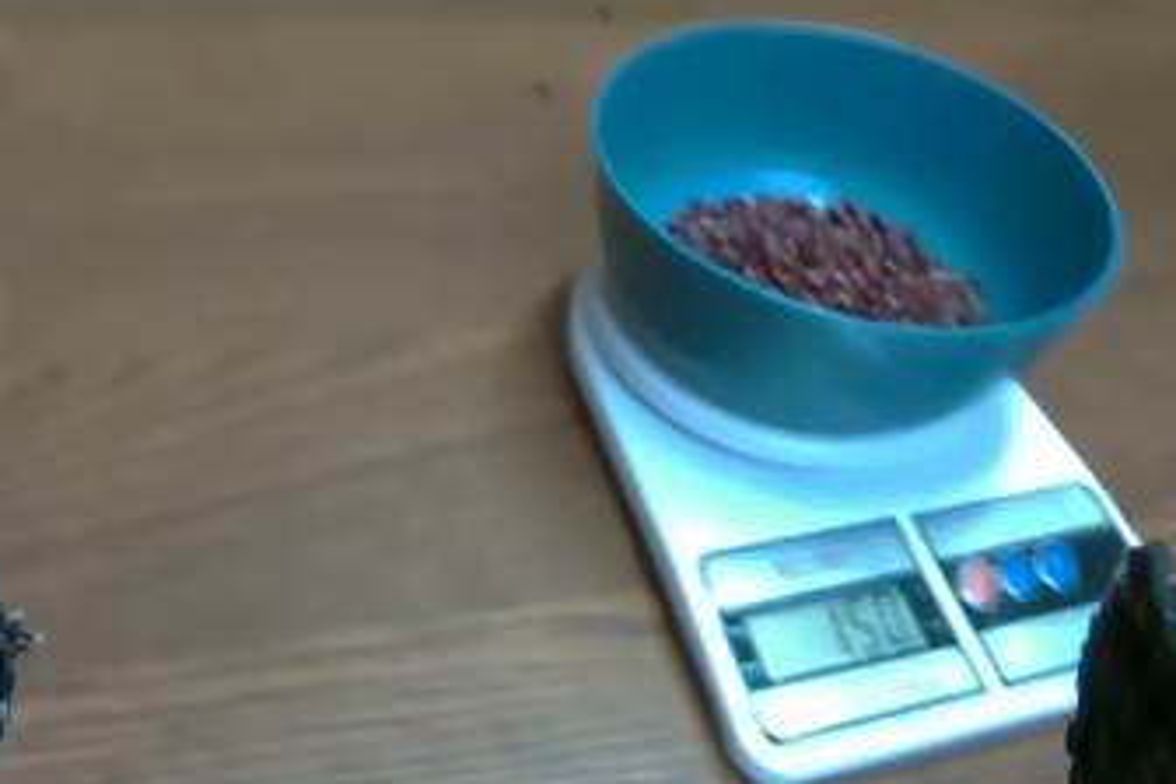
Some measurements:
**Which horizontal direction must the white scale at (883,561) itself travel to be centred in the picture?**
Left.

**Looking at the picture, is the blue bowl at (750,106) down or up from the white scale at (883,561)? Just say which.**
Up.

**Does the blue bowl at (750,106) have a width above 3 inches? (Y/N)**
Y.

